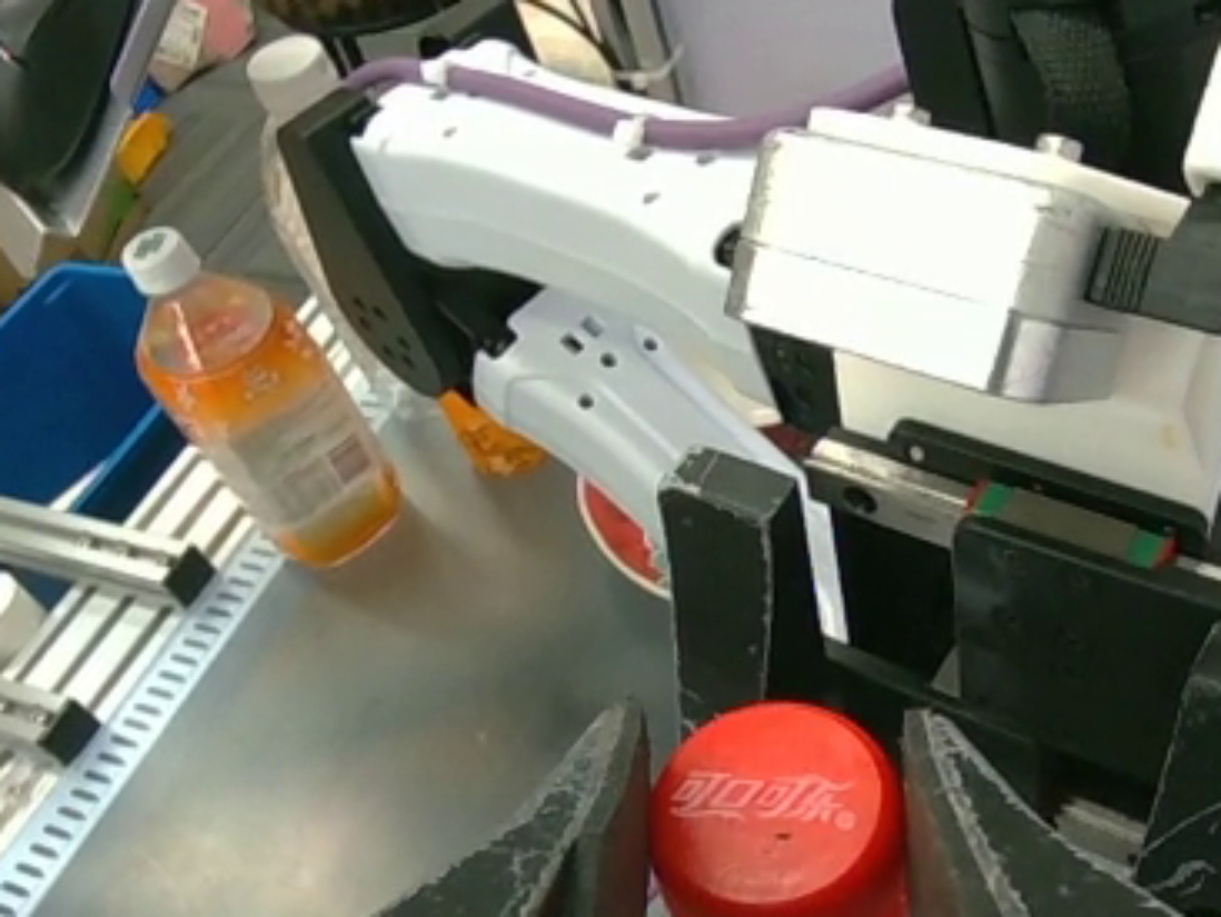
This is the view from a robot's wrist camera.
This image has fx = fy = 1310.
Operator: I'd like to know the width of the bottle near 228,358. In inches, please. Reply in plain English.
Robot: Something like 3.1 inches.
Operator: From where this photo was taken, how far away is the bottle near 228,358 in inches? Reply in plain English.
Robot: I'd say 25.1 inches.
Operator: how big is the bottle near 228,358 lengthwise
In inches, please. Reply in plain English.
Robot: Best guess, 7.8 inches.
Operator: distance from the white cap near 288,75 to the bottle near 228,358 in inches? Reply in plain English.
Robot: It comes to 5.7 inches.
